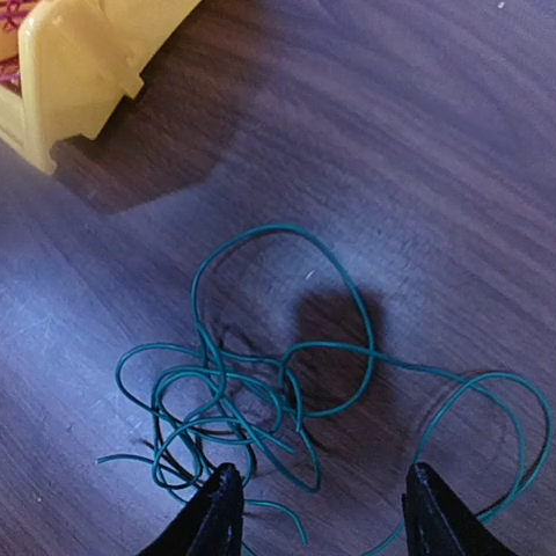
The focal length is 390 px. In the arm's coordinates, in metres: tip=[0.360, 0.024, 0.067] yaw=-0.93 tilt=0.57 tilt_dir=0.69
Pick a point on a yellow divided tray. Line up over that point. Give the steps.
Yellow divided tray: pixel (86, 51)
Going straight down, the gripper lands at: (328, 434)
Offset right in the picture ≈ -0.090 m
Offset up in the picture ≈ 0.148 m
Picture right, in the arm's axes = (cos(yaw), sin(yaw)) = (cos(-0.93), sin(-0.93)) = (0.598, -0.802)
Picture up, in the arm's axes = (-sin(yaw), cos(yaw)) = (0.802, 0.598)
Move = offset right * picture right + offset up * picture up = -0.090 * (0.598, -0.802) + 0.148 * (0.802, 0.598) = (0.065, 0.161) m
Target = tip + move = (0.360, 0.024) + (0.065, 0.161) = (0.425, 0.185) m
Distance to move = sqrt(0.065^2 + 0.161^2) = 0.174 m
Lined up before the move (within 0.02 m)? 0.174 >= 0.02, so no
